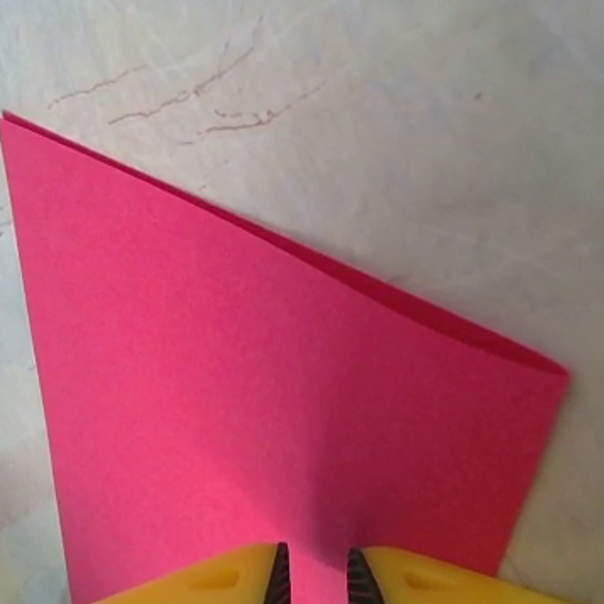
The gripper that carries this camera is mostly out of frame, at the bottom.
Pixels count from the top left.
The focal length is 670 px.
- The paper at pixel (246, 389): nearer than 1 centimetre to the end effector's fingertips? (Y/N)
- N
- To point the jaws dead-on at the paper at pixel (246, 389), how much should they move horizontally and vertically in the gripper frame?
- left by 0.011 m, up by 0.023 m
